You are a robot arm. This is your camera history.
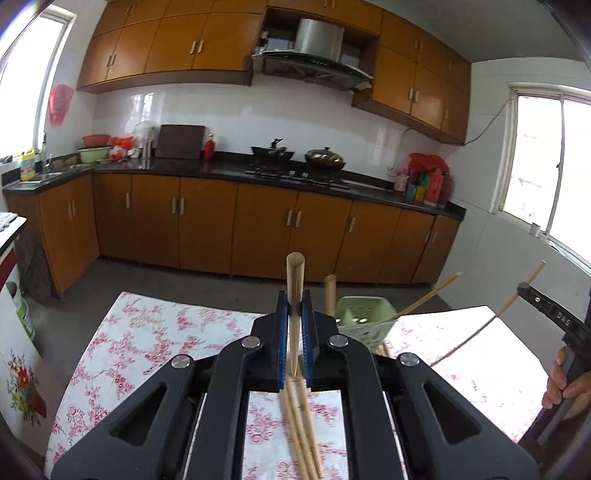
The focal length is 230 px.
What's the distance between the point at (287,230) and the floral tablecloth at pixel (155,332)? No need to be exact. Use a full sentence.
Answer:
The direct distance between the point at (287,230) and the floral tablecloth at pixel (155,332) works out to 117 cm.
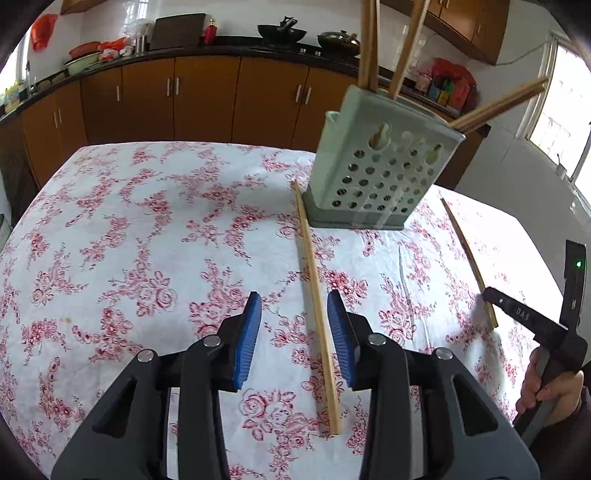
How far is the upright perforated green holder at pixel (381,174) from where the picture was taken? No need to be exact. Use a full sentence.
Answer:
By my estimate, the upright perforated green holder at pixel (381,174) is 19 cm from the camera.
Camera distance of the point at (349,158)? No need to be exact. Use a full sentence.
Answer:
From the viewpoint of this photo, the point at (349,158) is 17 cm away.
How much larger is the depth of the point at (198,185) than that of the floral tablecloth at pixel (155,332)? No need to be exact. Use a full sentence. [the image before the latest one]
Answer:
The point at (198,185) is more remote from the camera than the floral tablecloth at pixel (155,332) by 92 cm.
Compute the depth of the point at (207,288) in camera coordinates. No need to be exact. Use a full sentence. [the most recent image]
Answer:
Relative to the camera, the point at (207,288) sits at a depth of 16 cm.
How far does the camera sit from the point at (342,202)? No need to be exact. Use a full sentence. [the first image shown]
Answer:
The estimated depth of the point at (342,202) from the camera is 144 cm.
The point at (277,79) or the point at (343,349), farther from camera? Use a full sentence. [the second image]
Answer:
Between the point at (277,79) and the point at (343,349), the greater distance from the camera belongs to the point at (277,79).
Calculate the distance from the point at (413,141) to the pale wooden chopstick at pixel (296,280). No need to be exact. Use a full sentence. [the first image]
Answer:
The estimated distance from the pale wooden chopstick at pixel (296,280) to the point at (413,141) is 234 cm.
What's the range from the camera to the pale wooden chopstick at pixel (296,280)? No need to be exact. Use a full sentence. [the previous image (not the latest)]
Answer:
Relative to the camera, the pale wooden chopstick at pixel (296,280) sits at a depth of 11 cm.
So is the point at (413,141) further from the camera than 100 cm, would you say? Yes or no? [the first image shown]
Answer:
Yes.
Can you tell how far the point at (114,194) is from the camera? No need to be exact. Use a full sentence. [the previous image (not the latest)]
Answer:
The distance between the lens and the point at (114,194) is 117 cm.
